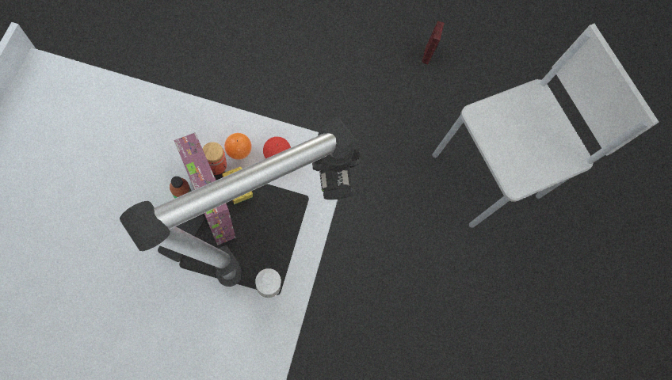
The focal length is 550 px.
Query: What's the depth to the box near column 201, row 178?
Options: 2.5 ft | 4.4 ft | 7.6 ft
Result: 4.4 ft
Query: What's the camera depth reading for the jar near column 215, row 157?
Options: 31.0 ft | 17.0 ft | 5.1 ft | 9.3 ft
Result: 5.1 ft
Query: Between the spot at pixel column 284, row 263 and the spot at pixel column 177, row 141, which is further from where the shot was taken?
Options: the spot at pixel column 284, row 263 | the spot at pixel column 177, row 141
Result: the spot at pixel column 284, row 263
Query: In this image, which is closer: the bottle near column 268, row 283 or the spot at pixel column 399, row 305?
Options: the spot at pixel column 399, row 305 | the bottle near column 268, row 283
Result: the bottle near column 268, row 283
Query: The spot at pixel column 138, row 190 and the spot at pixel column 638, row 286: which of them is farther from the lens?
Options: the spot at pixel column 138, row 190 | the spot at pixel column 638, row 286
Result: the spot at pixel column 638, row 286
Query: i need the depth for the spot at pixel column 209, row 144
Options: 1.3 ft | 2.6 ft | 10.3 ft | 5.1 ft
Result: 5.1 ft
Query: Find the depth of the spot at pixel column 223, row 241.
Options: 9.3 ft | 2.9 ft | 5.2 ft | 1.6 ft
Result: 5.2 ft
